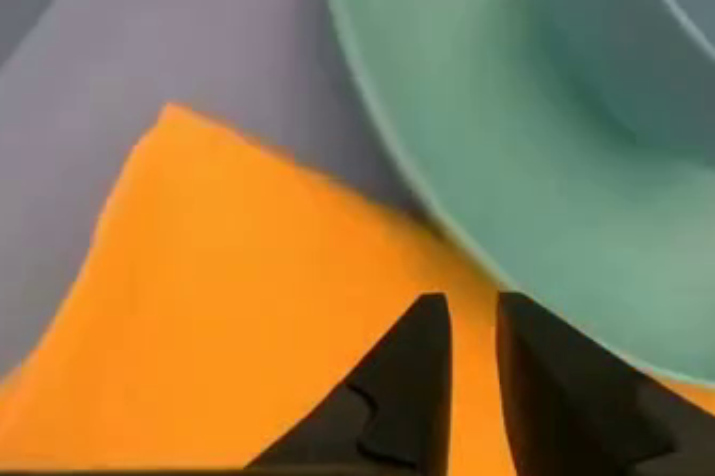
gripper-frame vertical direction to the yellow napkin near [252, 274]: down
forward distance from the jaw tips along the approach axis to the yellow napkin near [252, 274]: 7 cm
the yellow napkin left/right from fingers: 5 cm left
